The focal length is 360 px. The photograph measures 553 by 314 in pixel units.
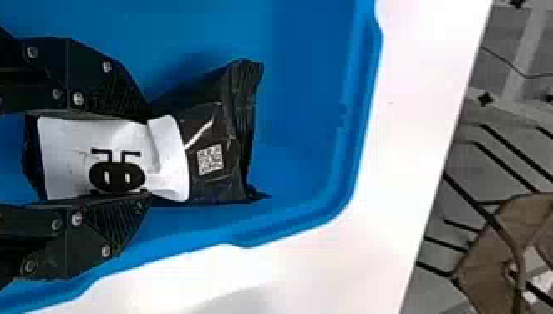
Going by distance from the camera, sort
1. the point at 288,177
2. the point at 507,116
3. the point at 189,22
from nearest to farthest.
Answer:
1. the point at 189,22
2. the point at 288,177
3. the point at 507,116

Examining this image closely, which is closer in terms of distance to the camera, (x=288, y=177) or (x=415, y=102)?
(x=288, y=177)

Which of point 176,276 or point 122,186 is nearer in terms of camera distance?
point 122,186

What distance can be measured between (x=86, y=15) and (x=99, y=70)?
7.0 cm

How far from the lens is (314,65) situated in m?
0.214

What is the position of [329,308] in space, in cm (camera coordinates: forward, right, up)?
(42.4, 6.2, -17.8)

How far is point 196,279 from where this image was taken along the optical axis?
31.1 cm

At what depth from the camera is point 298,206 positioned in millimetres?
226

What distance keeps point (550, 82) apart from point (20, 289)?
7.345 ft

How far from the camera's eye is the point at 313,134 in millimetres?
231

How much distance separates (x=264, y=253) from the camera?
334mm

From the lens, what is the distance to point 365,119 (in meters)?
0.206

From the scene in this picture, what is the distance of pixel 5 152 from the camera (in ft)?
0.589

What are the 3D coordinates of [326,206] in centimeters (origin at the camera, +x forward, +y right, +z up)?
(23.2, 3.2, -3.2)

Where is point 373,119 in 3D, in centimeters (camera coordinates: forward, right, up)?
(31.9, 8.5, 3.3)

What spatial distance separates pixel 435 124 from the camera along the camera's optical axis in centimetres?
36.0

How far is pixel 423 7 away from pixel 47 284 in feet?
1.032

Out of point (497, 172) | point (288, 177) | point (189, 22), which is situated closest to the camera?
point (189, 22)

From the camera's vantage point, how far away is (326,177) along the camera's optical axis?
22.7 cm

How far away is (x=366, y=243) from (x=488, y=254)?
125.7 cm

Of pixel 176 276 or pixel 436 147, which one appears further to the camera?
pixel 436 147

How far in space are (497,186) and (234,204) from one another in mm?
2200

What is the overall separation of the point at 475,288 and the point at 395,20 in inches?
56.05
